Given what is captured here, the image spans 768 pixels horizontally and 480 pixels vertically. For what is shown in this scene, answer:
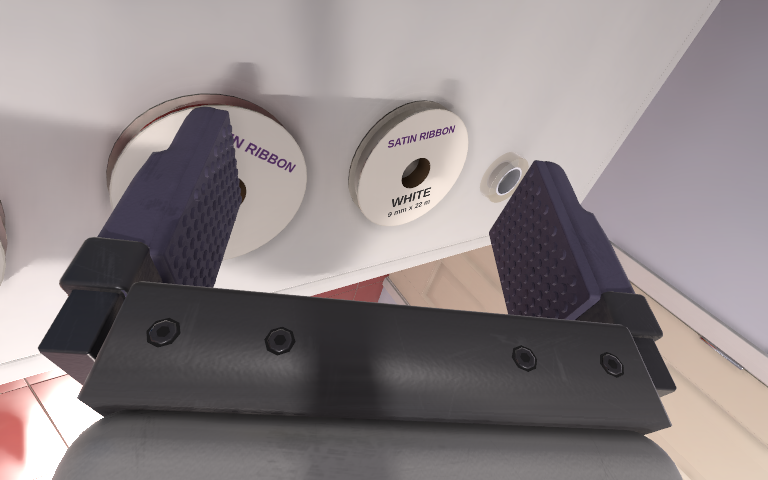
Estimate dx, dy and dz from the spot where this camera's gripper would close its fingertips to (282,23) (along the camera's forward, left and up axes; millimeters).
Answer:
(33, 43, 74)

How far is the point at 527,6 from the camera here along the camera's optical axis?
0.23 meters

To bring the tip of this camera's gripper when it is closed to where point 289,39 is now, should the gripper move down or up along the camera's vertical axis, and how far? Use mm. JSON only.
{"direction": "up", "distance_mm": 70}

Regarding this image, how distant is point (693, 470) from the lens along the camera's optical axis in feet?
3.10

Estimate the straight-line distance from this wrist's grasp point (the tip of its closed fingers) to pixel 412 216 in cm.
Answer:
15.6

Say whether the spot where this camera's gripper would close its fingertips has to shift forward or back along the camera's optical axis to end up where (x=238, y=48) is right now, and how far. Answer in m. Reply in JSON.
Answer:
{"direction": "forward", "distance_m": 0.030}

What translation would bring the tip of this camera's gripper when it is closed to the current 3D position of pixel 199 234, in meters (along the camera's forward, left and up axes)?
(-0.036, 0.045, -0.019)

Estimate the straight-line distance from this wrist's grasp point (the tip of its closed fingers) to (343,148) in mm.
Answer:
103

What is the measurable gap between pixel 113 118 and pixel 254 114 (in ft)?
0.18

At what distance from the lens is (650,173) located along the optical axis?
89.6 centimetres

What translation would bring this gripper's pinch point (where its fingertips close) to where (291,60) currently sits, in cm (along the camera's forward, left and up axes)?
(4.5, 4.2, 6.3)

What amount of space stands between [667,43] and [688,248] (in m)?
0.70

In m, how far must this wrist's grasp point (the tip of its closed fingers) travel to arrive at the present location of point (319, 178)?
0.11

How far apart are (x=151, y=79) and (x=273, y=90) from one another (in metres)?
0.05

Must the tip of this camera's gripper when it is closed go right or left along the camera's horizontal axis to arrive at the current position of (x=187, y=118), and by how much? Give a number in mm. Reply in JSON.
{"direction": "left", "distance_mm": 52}

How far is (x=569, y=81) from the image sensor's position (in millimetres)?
304

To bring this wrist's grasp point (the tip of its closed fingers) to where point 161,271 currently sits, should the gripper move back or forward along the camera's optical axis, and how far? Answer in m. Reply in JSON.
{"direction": "back", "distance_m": 0.050}

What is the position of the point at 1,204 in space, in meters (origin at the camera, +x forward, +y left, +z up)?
(0.149, 0.152, 0.014)

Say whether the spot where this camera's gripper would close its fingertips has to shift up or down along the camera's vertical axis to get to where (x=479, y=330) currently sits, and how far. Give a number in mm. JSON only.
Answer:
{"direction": "down", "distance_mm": 37}

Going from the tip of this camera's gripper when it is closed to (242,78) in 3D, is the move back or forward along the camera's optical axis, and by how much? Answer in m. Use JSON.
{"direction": "forward", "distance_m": 0.039}
